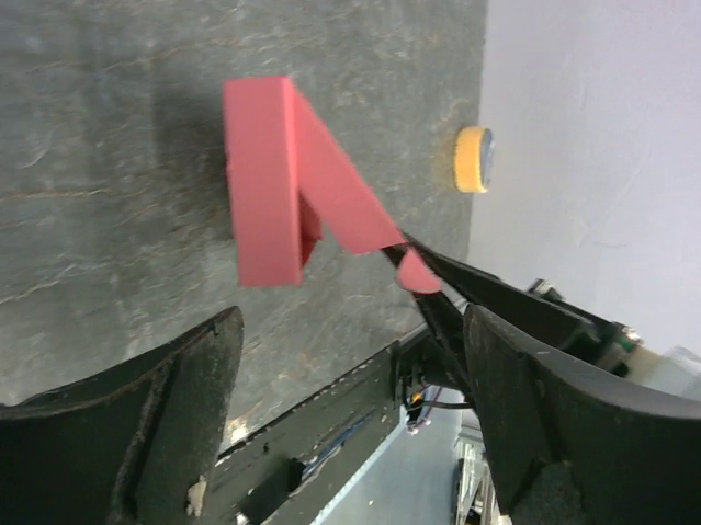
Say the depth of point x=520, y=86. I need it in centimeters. Looks like 75.8 cm.
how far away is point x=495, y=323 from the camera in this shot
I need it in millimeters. Approximately 128 mm.
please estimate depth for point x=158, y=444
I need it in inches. Point x=158, y=444 sits about 3.6 in away.
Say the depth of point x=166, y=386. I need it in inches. I'd estimate 3.7 in.
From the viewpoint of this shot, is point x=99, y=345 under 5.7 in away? No.
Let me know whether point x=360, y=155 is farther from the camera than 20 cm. Yes.
